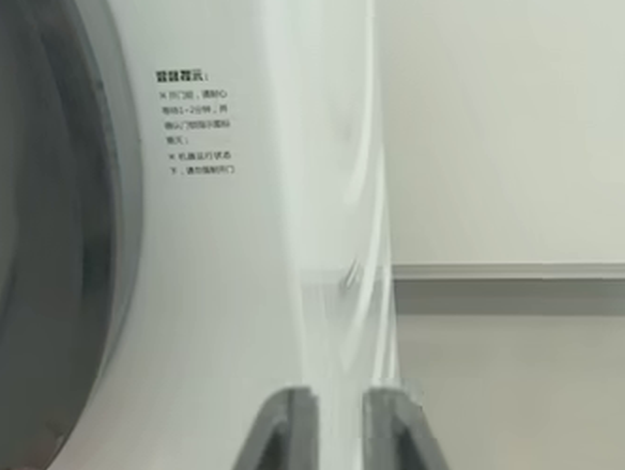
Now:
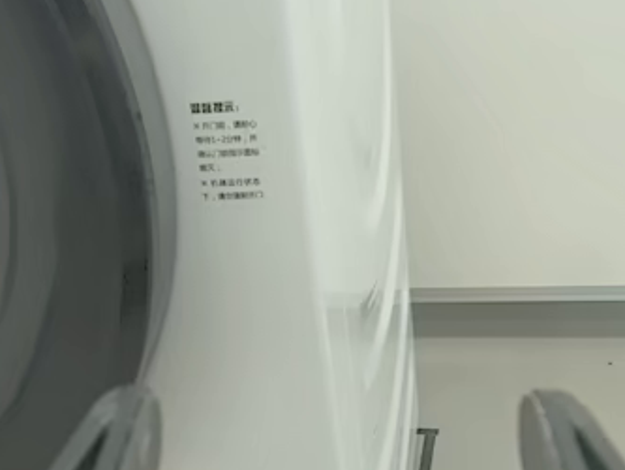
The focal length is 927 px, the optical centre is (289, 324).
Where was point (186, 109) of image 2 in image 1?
[152, 78]
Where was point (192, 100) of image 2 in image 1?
[158, 68]
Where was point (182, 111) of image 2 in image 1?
[148, 80]
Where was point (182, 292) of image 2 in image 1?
[151, 271]
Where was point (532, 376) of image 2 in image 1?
[515, 356]
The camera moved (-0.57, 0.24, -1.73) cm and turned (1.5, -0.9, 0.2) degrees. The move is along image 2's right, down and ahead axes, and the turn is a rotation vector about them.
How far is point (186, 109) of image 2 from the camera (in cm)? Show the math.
Match in image 1: (152, 78)
Lens distortion: small
With the camera's turn undone = (152, 78) rotated by (-1.5, 0.9, -0.2) degrees = (167, 105)
Shift in x = 167 - 186 = -19 px
Pixels from centre = 167 - 289 = -122 px
Depth = (focal length × move right - pixels from centre × move ahead) / shift = (927 × (-0.57) - (-122) × (-1.73)) / (-19) = (-528.39 - 211.06) / (-19) = -739.45 / (-19) = 38.9 cm
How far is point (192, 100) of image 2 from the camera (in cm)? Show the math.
Match in image 1: (158, 68)
Lens distortion: small
With the camera's turn undone = (158, 68) rotated by (-1.5, 0.9, -0.2) degrees = (173, 95)
Shift in x = 173 - 192 = -19 px
Pixels from centre = 173 - 289 = -116 px
Depth = (focal length × move right - pixels from centre × move ahead) / shift = (927 × (-0.57) - (-116) × (-1.73)) / (-19) = (-528.39 - 200.68) / (-19) = -729.07 / (-19) = 38.4 cm
